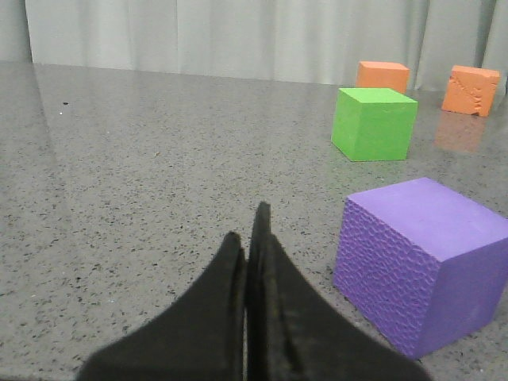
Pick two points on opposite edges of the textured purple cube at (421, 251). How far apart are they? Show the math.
Real size ≈ 8.3 cm
Endpoints: (381, 333), (452, 191)
Apparent size = √((452 - 381)² + (333 - 191)²) = 159 px
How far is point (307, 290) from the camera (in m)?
0.086
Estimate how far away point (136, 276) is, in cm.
22.6
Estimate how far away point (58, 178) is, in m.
0.333
